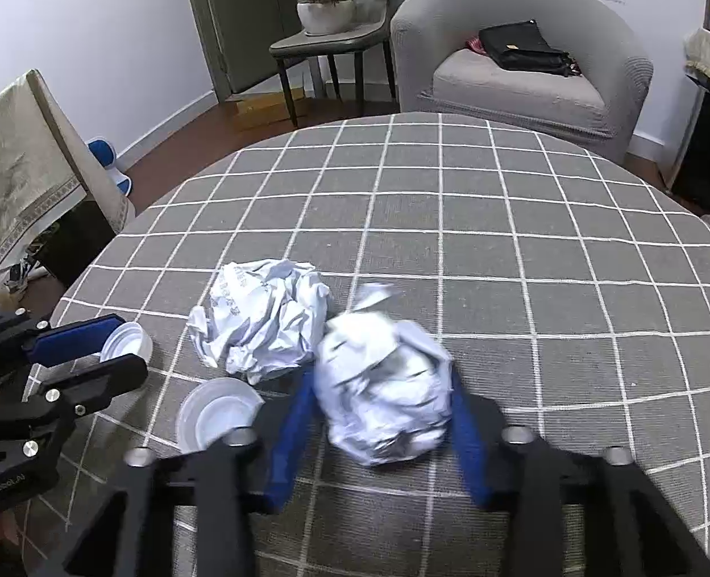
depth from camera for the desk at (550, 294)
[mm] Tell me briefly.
The depth is 146 millimetres.

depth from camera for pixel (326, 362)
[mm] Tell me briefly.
The depth is 112 millimetres.

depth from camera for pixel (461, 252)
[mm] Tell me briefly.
The depth is 171 millimetres.

